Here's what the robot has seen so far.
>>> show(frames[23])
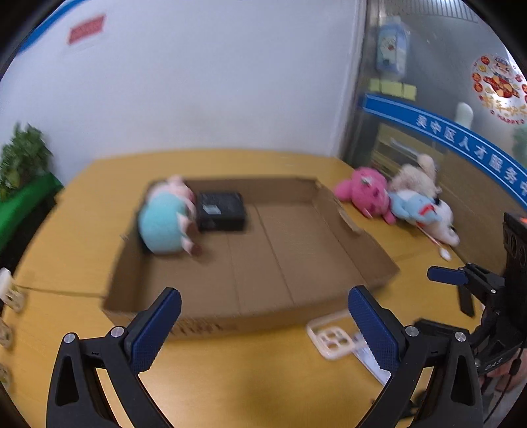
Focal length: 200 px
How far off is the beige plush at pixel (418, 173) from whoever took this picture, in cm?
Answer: 55.2 centimetres from the camera.
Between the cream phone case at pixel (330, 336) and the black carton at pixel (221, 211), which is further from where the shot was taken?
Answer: Looks like the black carton.
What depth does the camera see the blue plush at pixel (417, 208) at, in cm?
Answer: The camera is 50.5 centimetres from the blue plush at pixel (417, 208).
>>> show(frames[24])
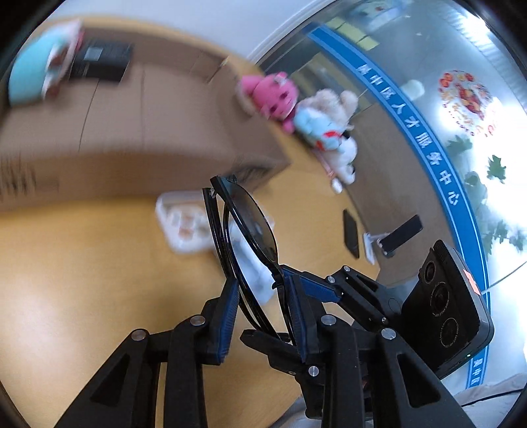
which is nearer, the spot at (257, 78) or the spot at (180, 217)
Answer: That would be the spot at (180, 217).
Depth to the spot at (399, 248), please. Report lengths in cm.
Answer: 66.8 centimetres.
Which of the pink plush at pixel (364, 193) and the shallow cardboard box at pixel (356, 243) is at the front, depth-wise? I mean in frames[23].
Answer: Pretty sure it's the shallow cardboard box.
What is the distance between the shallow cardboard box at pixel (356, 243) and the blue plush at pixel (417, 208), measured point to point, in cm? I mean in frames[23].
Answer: My estimate is 32.0 centimetres.
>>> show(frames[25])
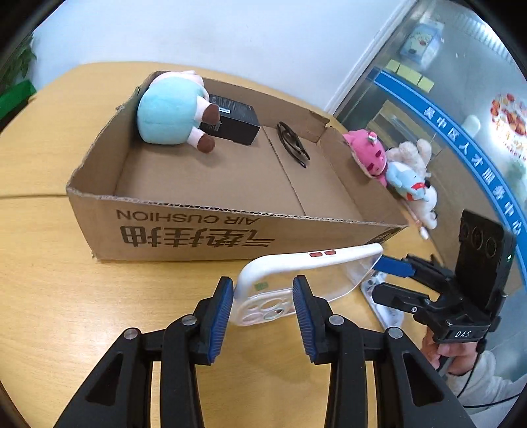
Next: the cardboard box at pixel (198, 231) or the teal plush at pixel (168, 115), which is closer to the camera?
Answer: It looks like the cardboard box is nearer.
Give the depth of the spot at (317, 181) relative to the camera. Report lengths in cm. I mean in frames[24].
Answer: 57.2 centimetres from the camera.
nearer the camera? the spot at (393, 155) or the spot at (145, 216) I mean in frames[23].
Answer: That's the spot at (145, 216).
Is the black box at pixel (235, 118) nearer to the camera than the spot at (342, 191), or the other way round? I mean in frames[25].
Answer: I'd say the black box at pixel (235, 118).
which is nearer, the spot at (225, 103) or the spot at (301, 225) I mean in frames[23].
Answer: The spot at (301, 225).
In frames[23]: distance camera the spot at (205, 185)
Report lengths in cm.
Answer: Roughly 46.8 centimetres from the viewpoint.
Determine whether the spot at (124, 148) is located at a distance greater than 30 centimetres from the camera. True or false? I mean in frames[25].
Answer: false
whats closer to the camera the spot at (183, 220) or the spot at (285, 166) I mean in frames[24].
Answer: The spot at (183, 220) is closer.
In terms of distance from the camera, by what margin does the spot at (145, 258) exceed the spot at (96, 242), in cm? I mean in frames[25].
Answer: Roughly 4.2 centimetres.
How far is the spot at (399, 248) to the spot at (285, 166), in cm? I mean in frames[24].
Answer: I get 66.7 centimetres.
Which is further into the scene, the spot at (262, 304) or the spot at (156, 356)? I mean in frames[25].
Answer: the spot at (262, 304)
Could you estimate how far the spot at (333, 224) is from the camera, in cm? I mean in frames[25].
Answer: It's roughly 18.8 centimetres from the lens.
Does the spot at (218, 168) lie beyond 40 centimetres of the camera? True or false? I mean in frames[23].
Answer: true
